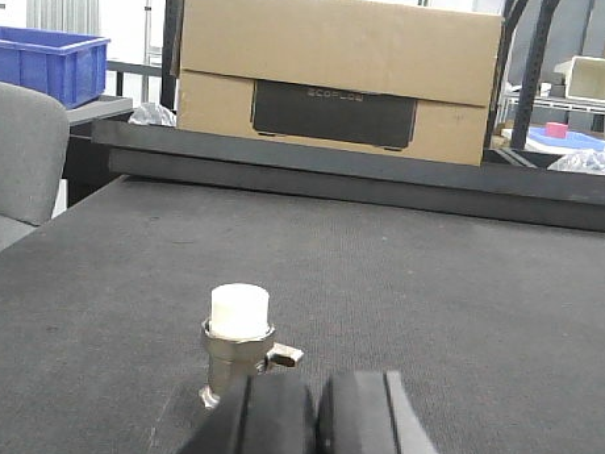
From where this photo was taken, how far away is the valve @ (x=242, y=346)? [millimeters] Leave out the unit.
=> 355
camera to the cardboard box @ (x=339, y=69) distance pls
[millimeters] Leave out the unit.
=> 891
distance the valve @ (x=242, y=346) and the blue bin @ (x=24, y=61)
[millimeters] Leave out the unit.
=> 1245
